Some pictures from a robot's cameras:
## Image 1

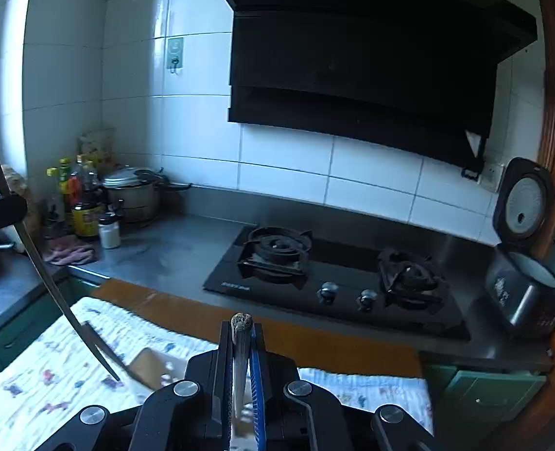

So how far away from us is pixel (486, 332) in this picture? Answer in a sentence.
It's roughly 26.6 in from the lens.
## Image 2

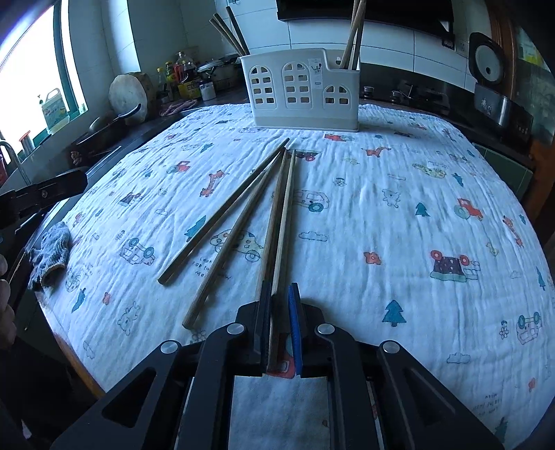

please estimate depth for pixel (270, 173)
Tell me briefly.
About 9.0 in.
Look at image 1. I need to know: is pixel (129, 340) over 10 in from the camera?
Yes
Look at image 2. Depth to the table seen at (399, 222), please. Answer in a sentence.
Its depth is about 6.3 in.
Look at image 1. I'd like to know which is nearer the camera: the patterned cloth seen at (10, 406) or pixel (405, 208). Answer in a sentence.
I'd say the patterned cloth seen at (10, 406).
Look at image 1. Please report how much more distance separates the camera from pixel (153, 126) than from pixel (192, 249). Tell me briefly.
Just about 7.1 in.
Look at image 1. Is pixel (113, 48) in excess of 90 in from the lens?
No
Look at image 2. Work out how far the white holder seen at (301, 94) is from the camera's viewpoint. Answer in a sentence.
I'd say 11.0 in.
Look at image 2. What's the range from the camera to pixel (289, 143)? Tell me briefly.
Approximately 11.1 in.
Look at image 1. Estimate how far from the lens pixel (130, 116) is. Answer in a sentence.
It's roughly 42.6 in from the lens.
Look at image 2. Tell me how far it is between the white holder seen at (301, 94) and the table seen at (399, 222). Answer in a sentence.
That's roughly 9.9 in.
